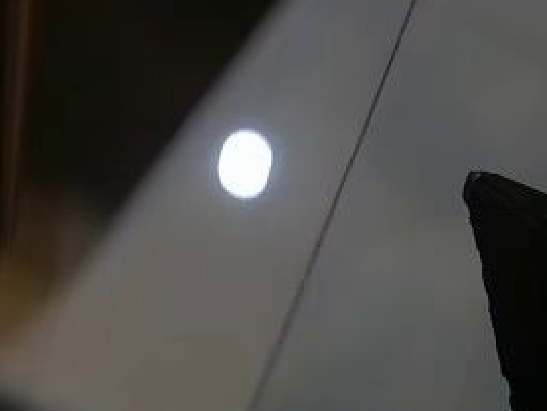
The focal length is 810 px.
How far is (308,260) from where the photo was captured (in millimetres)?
827

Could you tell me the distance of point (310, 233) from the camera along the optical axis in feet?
2.728

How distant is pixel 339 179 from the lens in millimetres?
844

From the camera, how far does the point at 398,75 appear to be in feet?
2.884

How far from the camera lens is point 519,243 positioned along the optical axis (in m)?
0.102

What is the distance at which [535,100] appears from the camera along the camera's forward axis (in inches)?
35.74

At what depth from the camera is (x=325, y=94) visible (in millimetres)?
854

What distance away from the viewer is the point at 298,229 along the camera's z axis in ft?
2.720
